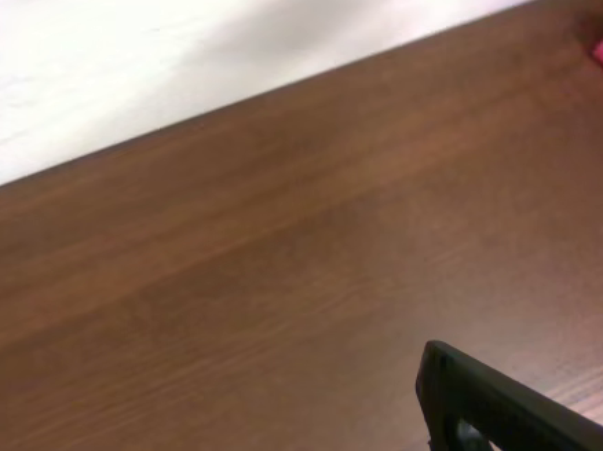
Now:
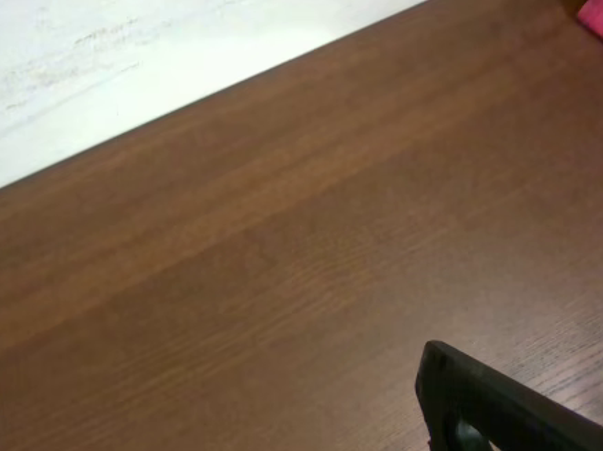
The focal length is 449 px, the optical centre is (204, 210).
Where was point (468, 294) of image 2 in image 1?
[487, 307]
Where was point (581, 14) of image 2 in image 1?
[598, 52]
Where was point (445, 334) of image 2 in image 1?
[462, 343]
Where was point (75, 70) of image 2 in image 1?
[133, 61]
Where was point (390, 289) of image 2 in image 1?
[413, 297]
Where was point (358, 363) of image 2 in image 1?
[381, 366]
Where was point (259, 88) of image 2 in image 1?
[294, 96]
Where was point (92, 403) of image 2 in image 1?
[121, 389]
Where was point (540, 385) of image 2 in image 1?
[552, 398]
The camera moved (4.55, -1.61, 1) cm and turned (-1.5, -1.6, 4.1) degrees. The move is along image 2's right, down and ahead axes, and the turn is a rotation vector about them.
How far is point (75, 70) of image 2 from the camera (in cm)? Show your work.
In image 1: (133, 61)
Lens distortion: small
With the camera's turn undone = (133, 61) rotated by (1.5, 1.6, -4.1) degrees = (134, 54)
Disparity in x = 134 - 75 = 59 px
Pixels from centre = 134 - 204 = -70 px
Depth = (focal length · move right - pixels from centre · move ahead) / disparity = (449 · 4.55 - (-70) · 1) / 59 = (2042.95 - (-70)) / 59 = 2112.95 / 59 = 35.8 cm
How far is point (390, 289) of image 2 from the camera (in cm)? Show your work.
In image 1: (413, 297)
Lens distortion: small
With the camera's turn undone = (413, 297) rotated by (1.5, 1.6, -4.1) degrees = (433, 270)
Disparity in x = 433 - 390 = 43 px
Pixels from centre = 433 - 204 = 229 px
Depth = (focal length · move right - pixels from centre · move ahead) / disparity = (449 · 4.55 - 229 · 1) / 43 = (2042.95 - 229) / 43 = 1813.95 / 43 = 42.2 cm
